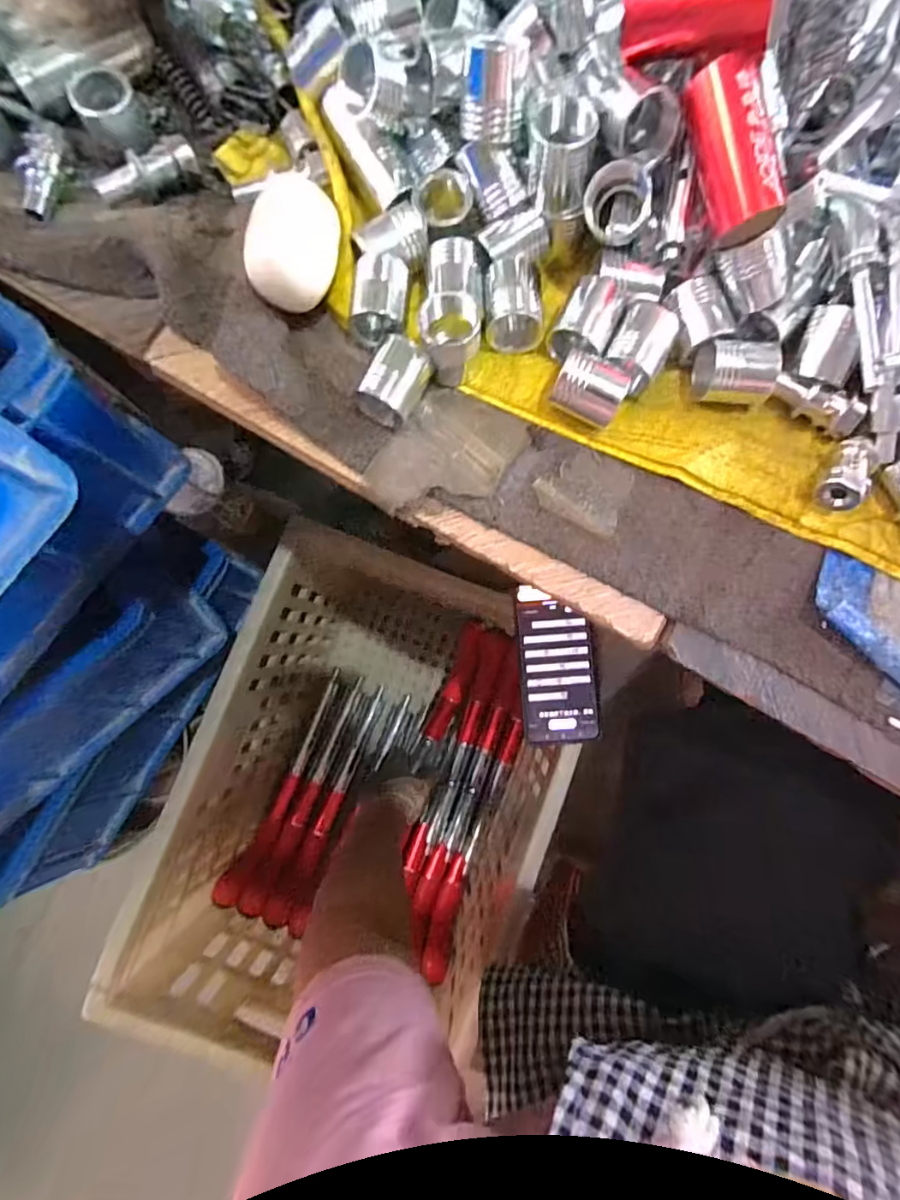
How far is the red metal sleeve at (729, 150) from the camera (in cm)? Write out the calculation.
Edges: (717, 58), (753, 238)
Actual span across the view ≈ 7.9 cm
Span in the image = sqrt((753 - 717)^2 + (238 - 58)^2) = 184 px
Focal length ≈ 540 px
Depth = focal length * actual span / span in the image = 540 * 7.9 / 184 = 23.2 cm
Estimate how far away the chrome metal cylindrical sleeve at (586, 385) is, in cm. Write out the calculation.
Edges: (557, 373), (622, 405)
Actual span across the view ≈ 3.6 cm
Span in the image = sqrt((622 - 557)^2 + (405 - 373)^2) = 72 px
Depth = focal length * actual span / span in the image = 540 * 3.6 / 72 = 27.0 cm
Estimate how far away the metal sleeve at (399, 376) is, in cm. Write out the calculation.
Edges: (415, 342), (374, 421)
Actual span across the view ≈ 4.4 cm
Span in the image = sqrt((415 - 374)^2 + (421 - 342)^2) = 89 px
Depth = focal length * actual span / span in the image = 540 * 4.4 / 89 = 26.7 cm
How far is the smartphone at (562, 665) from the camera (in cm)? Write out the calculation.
Edges: (536, 588), (550, 745)
Actual span across the view ≈ 15.4 cm
Span in the image = sqrt((550 - 536)^2 + (745 - 588)^2) = 158 px
Depth = focal length * actual span / span in the image = 540 * 15.4 / 158 = 52.6 cm
